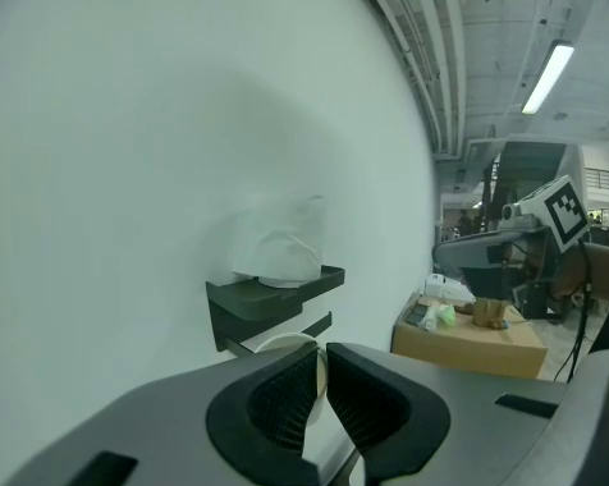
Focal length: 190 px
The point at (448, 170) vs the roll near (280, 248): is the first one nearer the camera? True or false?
false
